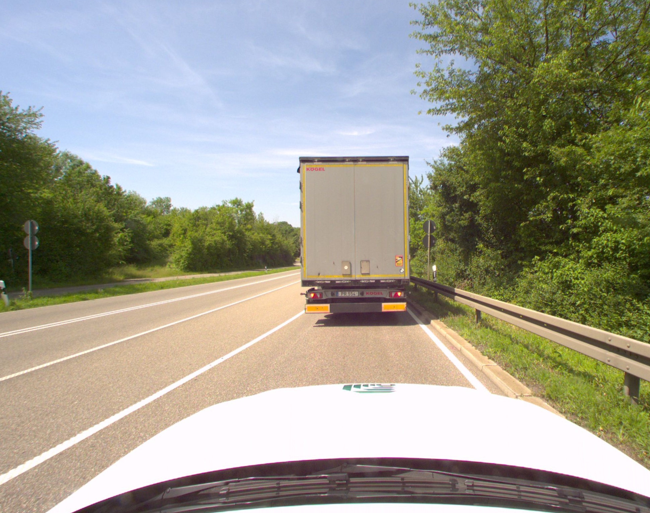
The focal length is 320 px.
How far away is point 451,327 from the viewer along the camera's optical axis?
21.3ft

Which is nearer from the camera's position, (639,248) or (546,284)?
(639,248)

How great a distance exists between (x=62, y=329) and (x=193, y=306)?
156 inches

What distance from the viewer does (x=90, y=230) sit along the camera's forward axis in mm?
27976

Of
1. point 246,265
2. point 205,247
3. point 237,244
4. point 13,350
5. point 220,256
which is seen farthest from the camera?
point 246,265

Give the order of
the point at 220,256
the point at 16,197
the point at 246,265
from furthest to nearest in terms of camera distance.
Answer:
the point at 246,265
the point at 220,256
the point at 16,197

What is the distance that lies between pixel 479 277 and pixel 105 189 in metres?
49.5

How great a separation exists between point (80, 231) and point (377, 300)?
27287 mm

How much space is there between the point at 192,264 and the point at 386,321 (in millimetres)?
40138

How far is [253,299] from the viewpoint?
1396cm

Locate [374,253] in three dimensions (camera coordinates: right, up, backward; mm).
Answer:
(1216, 78, -7688)

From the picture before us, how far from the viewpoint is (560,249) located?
25.6 feet

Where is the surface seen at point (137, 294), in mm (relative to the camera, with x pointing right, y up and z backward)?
(-9635, -1985, -18334)

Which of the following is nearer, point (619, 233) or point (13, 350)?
point (619, 233)

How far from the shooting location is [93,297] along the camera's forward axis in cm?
1612

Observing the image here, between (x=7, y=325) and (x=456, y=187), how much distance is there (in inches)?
590

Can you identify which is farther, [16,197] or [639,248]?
[16,197]

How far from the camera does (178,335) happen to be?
24.1 ft

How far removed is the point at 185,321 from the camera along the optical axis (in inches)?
358

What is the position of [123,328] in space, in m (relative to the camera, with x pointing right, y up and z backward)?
(-4.85, -1.74, -8.59)

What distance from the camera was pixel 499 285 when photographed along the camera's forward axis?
425 inches

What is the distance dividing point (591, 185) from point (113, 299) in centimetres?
1860

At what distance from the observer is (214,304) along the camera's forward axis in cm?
1254
